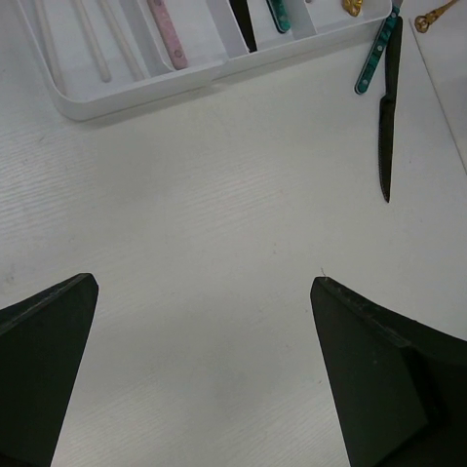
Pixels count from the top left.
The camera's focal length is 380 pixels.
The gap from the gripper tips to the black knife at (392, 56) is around 16.2 inches.
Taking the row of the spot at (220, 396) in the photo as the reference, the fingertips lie above it.
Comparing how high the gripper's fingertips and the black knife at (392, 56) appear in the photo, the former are lower.
